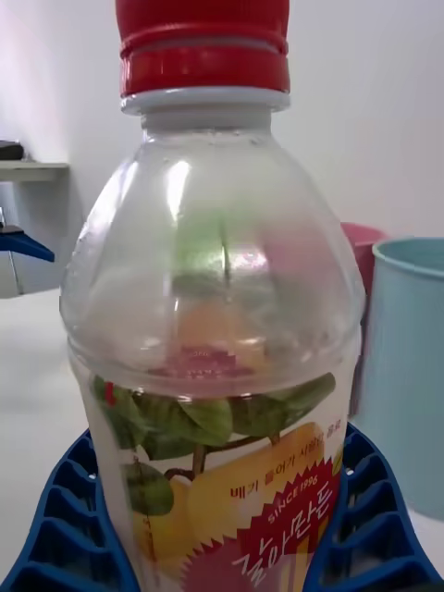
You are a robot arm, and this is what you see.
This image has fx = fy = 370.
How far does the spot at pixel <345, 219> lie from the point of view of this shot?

about 54.9 centimetres

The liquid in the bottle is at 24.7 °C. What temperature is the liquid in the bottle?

24.7 °C

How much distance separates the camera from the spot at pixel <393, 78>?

about 45.2 centimetres

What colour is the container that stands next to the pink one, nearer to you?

Turquoise

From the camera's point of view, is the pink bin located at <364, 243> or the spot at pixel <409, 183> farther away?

the spot at pixel <409, 183>

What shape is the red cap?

The red cap is a short cylinder.

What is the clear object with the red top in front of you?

It is a plastic bottle with a printed label.

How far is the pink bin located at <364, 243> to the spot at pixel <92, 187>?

about 116.4 centimetres

